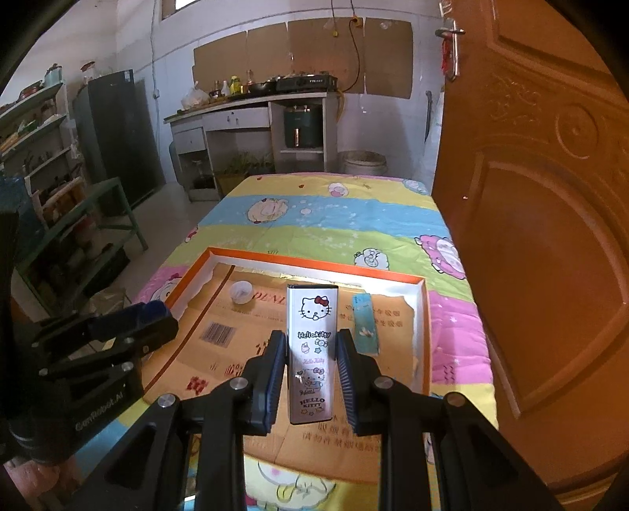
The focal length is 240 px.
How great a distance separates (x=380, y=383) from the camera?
7.3 centimetres

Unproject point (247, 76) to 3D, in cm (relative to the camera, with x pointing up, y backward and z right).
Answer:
(158.6, -138.9, -52.1)

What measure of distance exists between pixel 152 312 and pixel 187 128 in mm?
1742

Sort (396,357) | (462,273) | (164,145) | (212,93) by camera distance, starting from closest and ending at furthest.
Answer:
(396,357), (462,273), (212,93), (164,145)

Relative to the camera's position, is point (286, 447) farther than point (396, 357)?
No

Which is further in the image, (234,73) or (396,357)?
(234,73)

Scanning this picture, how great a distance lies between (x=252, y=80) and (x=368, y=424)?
2.152 meters

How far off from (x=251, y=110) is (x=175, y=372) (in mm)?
1460

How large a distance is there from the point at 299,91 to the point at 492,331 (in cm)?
138.2

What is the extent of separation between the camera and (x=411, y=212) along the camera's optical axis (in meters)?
0.447

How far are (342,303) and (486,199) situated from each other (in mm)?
436

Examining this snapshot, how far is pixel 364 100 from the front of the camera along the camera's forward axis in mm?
1384

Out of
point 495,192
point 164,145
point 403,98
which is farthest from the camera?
point 164,145

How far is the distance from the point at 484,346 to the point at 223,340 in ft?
1.006

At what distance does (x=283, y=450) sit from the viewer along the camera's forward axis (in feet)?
0.518

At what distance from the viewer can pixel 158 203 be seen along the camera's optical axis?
1.888 meters

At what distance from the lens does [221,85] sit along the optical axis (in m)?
1.454

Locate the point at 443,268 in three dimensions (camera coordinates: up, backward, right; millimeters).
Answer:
(9, -325, 196)

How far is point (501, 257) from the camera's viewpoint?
0.407m

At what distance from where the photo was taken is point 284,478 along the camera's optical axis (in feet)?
0.488

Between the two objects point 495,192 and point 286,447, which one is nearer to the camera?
point 286,447

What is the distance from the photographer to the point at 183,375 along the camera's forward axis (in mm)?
213

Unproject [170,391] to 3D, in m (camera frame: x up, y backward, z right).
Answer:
(-0.119, -0.193, -0.144)
